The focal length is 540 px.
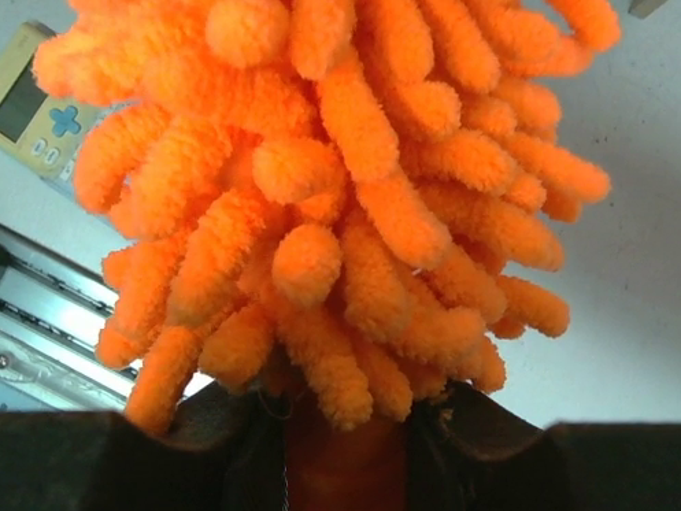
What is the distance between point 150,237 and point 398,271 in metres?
0.039

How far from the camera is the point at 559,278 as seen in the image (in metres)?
0.367

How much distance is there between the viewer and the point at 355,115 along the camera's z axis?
80 mm

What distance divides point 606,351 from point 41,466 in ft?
1.294

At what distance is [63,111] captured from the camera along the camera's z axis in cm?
35.2

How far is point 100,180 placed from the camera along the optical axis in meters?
0.085

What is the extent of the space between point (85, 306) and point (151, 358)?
12.51 inches

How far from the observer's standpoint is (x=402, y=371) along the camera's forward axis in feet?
0.316

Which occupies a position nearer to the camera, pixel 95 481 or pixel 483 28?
pixel 95 481

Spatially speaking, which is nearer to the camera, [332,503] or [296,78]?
[296,78]

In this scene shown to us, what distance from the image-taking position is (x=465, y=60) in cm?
8.9

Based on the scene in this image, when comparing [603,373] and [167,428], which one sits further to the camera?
[603,373]

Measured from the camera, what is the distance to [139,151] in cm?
8.5

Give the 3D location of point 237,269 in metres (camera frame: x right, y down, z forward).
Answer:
(-0.016, 0.002, 0.083)

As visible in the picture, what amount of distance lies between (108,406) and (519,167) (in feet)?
1.135

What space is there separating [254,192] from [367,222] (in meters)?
0.019

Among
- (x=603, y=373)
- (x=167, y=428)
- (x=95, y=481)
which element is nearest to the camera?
(x=95, y=481)

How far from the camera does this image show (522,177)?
96mm

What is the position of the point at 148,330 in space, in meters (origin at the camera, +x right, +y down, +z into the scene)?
(-0.031, 0.012, 0.087)

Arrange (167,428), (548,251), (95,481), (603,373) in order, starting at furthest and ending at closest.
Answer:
1. (603,373)
2. (548,251)
3. (167,428)
4. (95,481)

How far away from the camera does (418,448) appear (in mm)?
81

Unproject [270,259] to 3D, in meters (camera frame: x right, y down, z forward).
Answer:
(-0.011, 0.001, 0.087)

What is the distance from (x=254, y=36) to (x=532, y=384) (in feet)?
1.145
